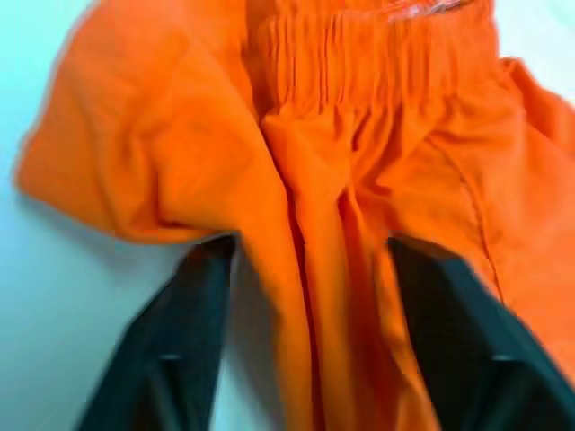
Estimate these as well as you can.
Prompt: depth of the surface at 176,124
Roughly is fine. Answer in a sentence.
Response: The range from the camera to the surface at 176,124 is 0.09 m.

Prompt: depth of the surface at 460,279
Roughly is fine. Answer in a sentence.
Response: The range from the camera to the surface at 460,279 is 0.07 m.

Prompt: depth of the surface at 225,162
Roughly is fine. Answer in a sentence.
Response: The range from the camera to the surface at 225,162 is 0.09 m.

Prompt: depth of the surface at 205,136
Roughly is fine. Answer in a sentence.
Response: The range from the camera to the surface at 205,136 is 0.09 m.

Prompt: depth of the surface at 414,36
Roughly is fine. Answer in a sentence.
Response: The range from the camera to the surface at 414,36 is 0.12 m.

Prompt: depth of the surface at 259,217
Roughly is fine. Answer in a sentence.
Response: The range from the camera to the surface at 259,217 is 0.09 m.

